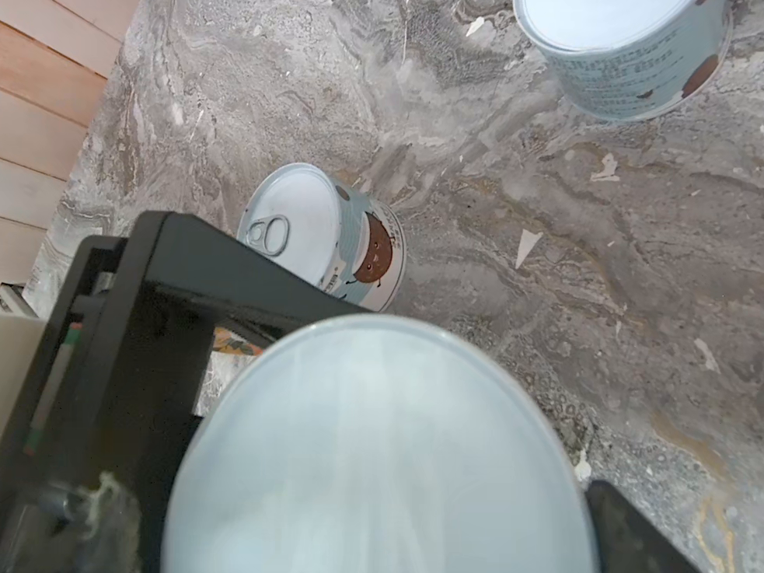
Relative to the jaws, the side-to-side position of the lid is 0.2 inches right.
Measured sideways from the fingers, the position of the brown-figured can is 0.2 inches left.
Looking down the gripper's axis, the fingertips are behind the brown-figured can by 6.3 inches.
